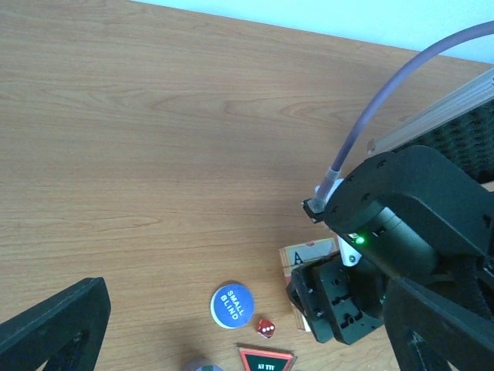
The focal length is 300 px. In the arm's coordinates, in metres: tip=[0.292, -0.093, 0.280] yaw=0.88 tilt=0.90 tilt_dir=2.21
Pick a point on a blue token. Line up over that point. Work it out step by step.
Blue token: at (232, 303)
Where the gripper would land: (176, 317)
Offset right in the image ≈ 0.060 m
Offset up in the image ≈ 0.015 m
Image right, in the arm's axes = (cos(yaw), sin(yaw)) = (cos(0.88), sin(0.88)) = (0.637, 0.771)
Image up, in the arm's axes = (-sin(yaw), cos(yaw)) = (-0.771, 0.637)
Move = offset right × image right + offset up × image up = 0.060 × (0.637, 0.771) + 0.015 × (-0.771, 0.637) = (0.027, 0.056) m
Target = tip + move = (0.292, -0.093) + (0.027, 0.056) = (0.319, -0.037) m
Distance to move = √(0.027² + 0.056²) = 0.062 m
Lined up to begin with (within 0.02 m)? 0.062 ≥ 0.02, so no
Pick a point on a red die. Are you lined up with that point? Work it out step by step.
Red die: at (265, 328)
Where the gripper would land: (176, 317)
Offset right in the image ≈ 0.096 m
Offset up in the image ≈ -0.011 m
Image right, in the arm's axes = (cos(yaw), sin(yaw)) = (cos(0.88), sin(0.88)) = (0.637, 0.771)
Image up, in the arm's axes = (-sin(yaw), cos(yaw)) = (-0.771, 0.637)
Move = offset right × image right + offset up × image up = 0.096 × (0.637, 0.771) + (-0.011) × (-0.771, 0.637) = (0.070, 0.067) m
Target = tip + move = (0.292, -0.093) + (0.070, 0.067) = (0.362, -0.026) m
Distance to move = √(0.070² + 0.067²) = 0.097 m
Lined up (within 0.02 m)? 0.097 ≥ 0.02, so no
